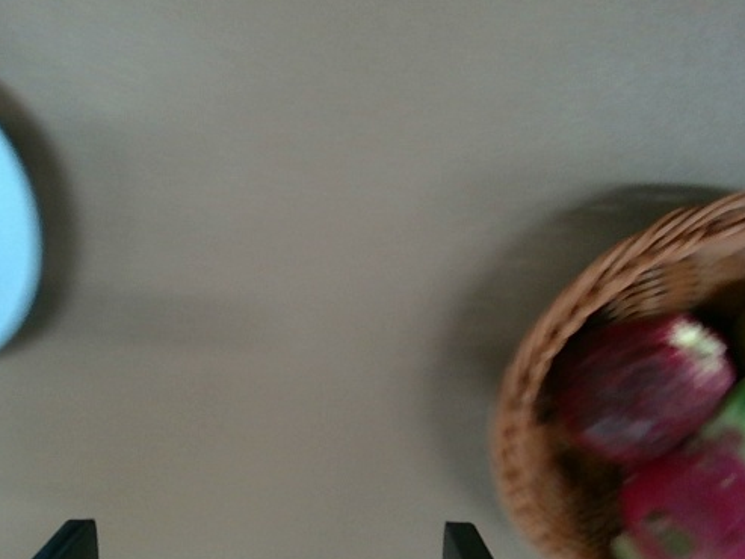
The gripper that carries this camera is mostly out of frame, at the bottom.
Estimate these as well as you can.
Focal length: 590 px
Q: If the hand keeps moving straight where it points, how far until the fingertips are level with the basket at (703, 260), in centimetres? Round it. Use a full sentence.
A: To be level with the basket, the gripper must still advance 16 cm.
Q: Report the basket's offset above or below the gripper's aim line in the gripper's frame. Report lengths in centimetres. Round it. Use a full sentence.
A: To bring the jaws onto the basket vertically in the wrist view, the gripper should travel 9 cm up.
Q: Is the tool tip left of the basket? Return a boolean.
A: True
